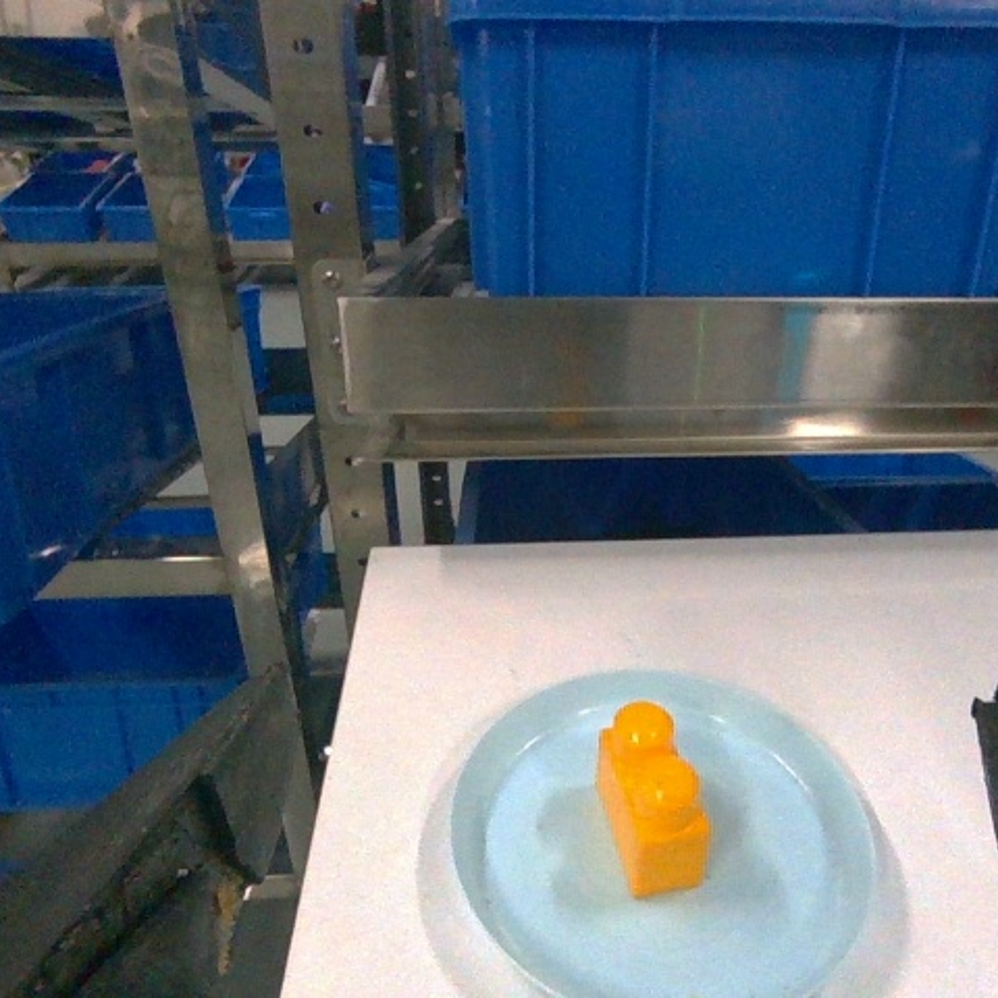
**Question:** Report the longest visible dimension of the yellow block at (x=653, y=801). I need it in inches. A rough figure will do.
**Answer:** 3

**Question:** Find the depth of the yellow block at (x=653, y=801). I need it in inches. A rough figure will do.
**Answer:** 13

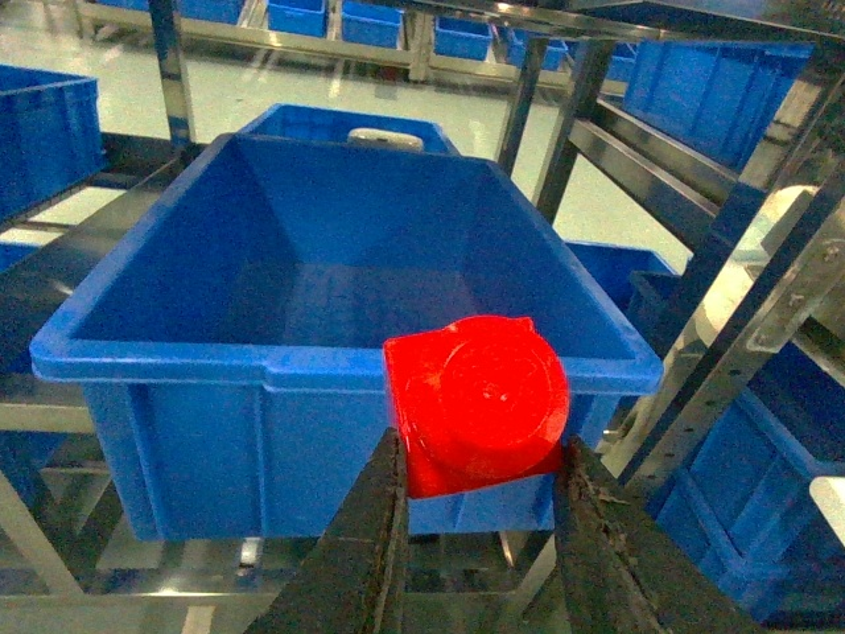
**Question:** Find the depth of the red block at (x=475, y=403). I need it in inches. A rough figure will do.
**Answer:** 3

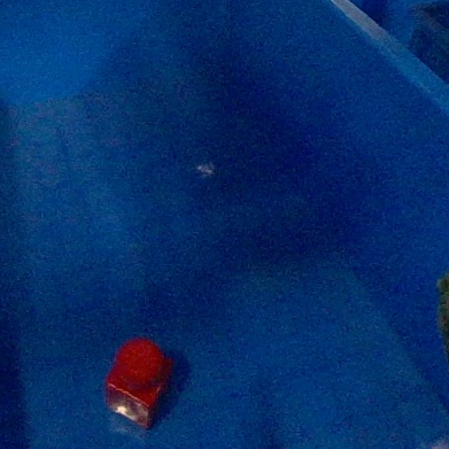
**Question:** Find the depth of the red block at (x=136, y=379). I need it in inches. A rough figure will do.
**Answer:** 12

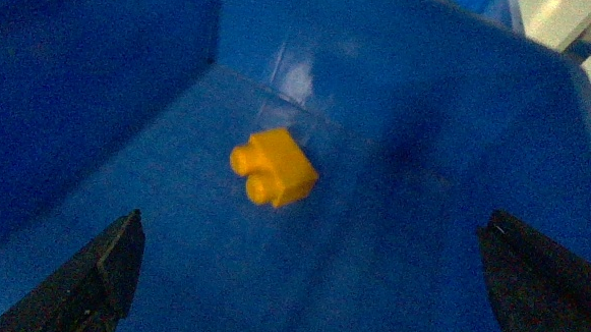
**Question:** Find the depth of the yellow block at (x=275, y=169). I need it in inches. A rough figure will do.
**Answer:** 14

